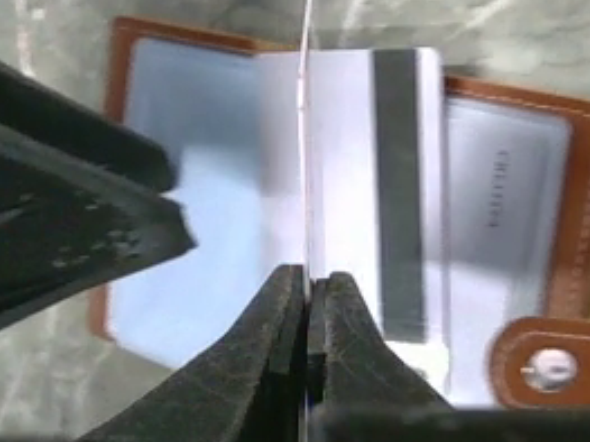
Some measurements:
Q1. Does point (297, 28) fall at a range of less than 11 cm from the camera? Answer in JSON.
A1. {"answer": false}

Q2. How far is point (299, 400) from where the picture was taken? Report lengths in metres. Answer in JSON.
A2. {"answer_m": 0.094}

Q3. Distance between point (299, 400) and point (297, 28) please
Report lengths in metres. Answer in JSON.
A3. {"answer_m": 0.156}

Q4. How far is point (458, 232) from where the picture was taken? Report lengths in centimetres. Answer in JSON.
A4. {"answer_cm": 20.4}

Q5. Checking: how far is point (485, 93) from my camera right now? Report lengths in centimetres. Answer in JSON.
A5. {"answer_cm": 20.1}

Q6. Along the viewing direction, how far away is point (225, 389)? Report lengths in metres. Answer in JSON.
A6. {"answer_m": 0.095}

